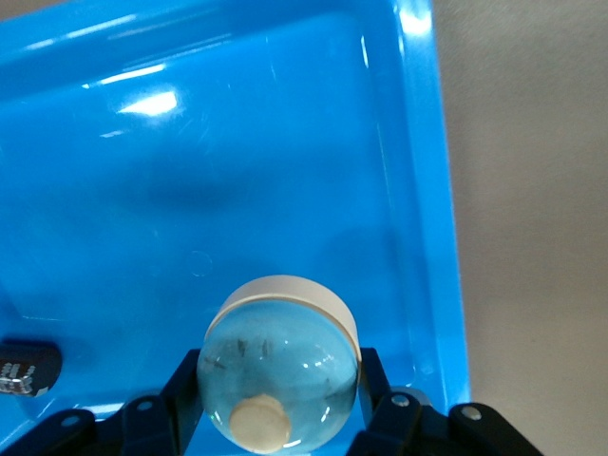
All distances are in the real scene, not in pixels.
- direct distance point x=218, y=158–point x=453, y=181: 12.3 centimeters
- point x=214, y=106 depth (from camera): 18.5 centimeters
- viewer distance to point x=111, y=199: 20.7 centimeters
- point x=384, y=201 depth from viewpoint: 19.1 centimeters
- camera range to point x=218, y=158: 19.3 centimeters
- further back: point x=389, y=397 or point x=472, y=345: point x=472, y=345
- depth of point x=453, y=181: 18.8 centimeters
